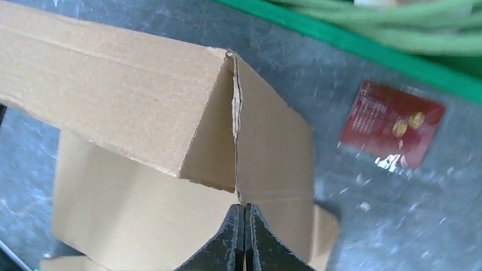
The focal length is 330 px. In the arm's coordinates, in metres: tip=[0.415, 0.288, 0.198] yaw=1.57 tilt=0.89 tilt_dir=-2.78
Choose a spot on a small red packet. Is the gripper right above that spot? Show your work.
Small red packet: pixel (392, 123)
Going straight down, the gripper lands at: (280, 195)
Offset right in the image ≈ 0.064 m
Offset up in the image ≈ 0.050 m
Image right, in the arm's axes = (cos(yaw), sin(yaw)) = (cos(1.57), sin(1.57)) = (0.001, 1.000)
Image up, in the arm's axes = (-sin(yaw), cos(yaw)) = (-1.000, 0.001)
Move = offset right * image right + offset up * image up = 0.064 * (0.001, 1.000) + 0.050 * (-1.000, 0.001) = (-0.050, 0.064) m
Target = tip + move = (0.415, 0.288) + (-0.050, 0.064) = (0.365, 0.352) m
Length of the move = sqrt((-0.050)^2 + 0.064^2) = 0.081 m
Lined up (within 0.02 m)? 0.081 >= 0.02, so no
